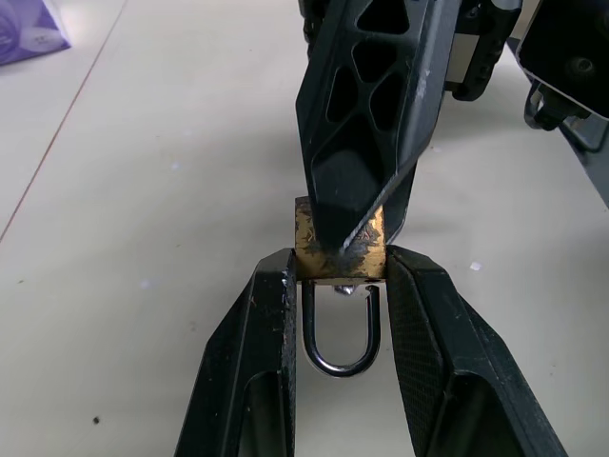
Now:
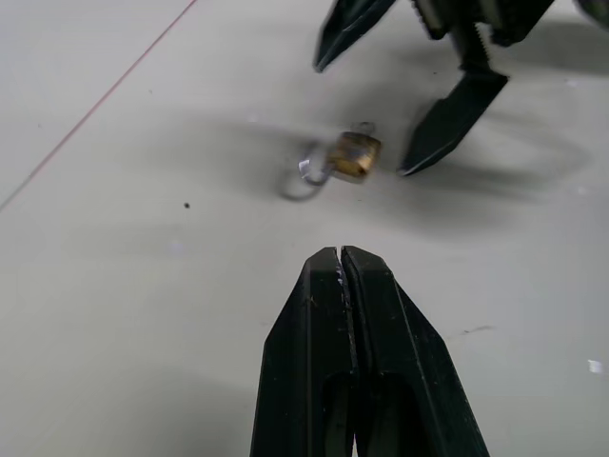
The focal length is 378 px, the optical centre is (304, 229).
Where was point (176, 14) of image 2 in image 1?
[34, 167]
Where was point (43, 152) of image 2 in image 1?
out of view
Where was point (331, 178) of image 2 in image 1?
hidden
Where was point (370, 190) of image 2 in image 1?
hidden
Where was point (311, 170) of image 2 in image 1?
hidden
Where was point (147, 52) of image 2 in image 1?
[11, 224]
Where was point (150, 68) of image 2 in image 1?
[18, 243]
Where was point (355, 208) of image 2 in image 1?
hidden
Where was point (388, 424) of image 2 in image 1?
on the gripper
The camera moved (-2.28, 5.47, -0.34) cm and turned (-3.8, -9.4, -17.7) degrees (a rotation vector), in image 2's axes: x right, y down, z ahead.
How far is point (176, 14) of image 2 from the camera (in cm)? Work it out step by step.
Match in image 1: (34, 167)
Lens distortion: small
Without the rotation = (34, 167) rotated by (3.8, 9.4, 17.7) degrees = (146, 83)
Disparity in y = 83 - 14 = 69 px
Pixels from centre = 83 - 229 = -146 px
Depth = (focal length * move down - pixels from centre * move ahead) / disparity = (378 * 5.47 - (-146) * (-0.34)) / 69 = (2067.66 - 49.64) / 69 = 2018.02 / 69 = 29.2 cm
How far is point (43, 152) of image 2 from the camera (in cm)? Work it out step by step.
Match in image 1: out of view, so can't triangulate
Depth: about 22.0 cm
